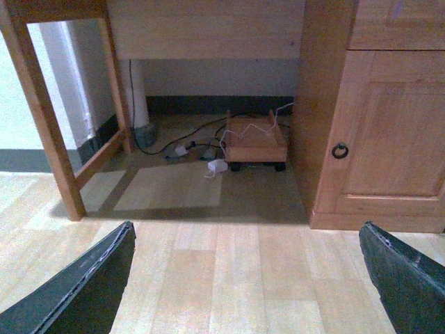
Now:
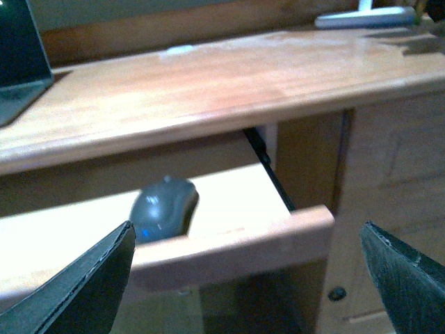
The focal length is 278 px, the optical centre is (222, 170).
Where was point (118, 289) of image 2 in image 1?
on the gripper
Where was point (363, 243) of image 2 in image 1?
on the gripper
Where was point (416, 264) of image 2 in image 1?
on the gripper
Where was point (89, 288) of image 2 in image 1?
on the gripper
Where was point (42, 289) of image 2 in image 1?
on the gripper
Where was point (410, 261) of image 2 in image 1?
on the gripper
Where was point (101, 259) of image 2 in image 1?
on the gripper
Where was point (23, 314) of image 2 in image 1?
on the gripper
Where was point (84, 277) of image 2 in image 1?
on the gripper
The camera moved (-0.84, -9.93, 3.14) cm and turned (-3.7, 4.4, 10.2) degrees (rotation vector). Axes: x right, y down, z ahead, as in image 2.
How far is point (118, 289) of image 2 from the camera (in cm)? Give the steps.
In image 1: it moves with the camera, so can't triangulate
Depth by eye: about 8.9 cm
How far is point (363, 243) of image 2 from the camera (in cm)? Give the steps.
In image 1: it moves with the camera, so can't triangulate
Depth by eye: about 10.1 cm
